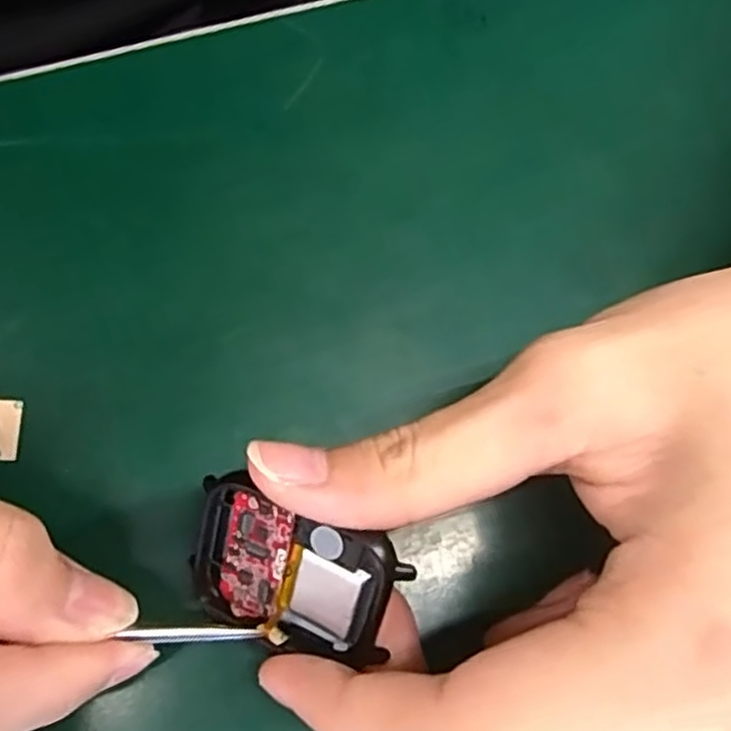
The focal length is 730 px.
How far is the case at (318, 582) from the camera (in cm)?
15.7
